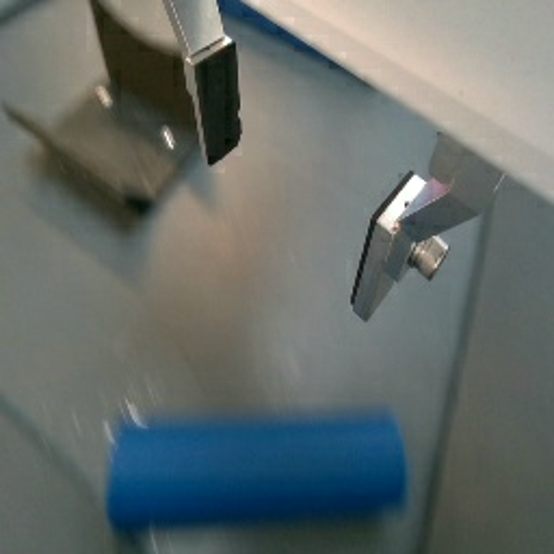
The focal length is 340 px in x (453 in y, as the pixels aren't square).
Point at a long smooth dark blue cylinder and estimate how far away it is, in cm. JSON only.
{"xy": [230, 470], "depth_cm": 16.7}
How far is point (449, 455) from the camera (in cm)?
20.8
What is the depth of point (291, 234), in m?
0.282
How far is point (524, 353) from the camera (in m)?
0.220
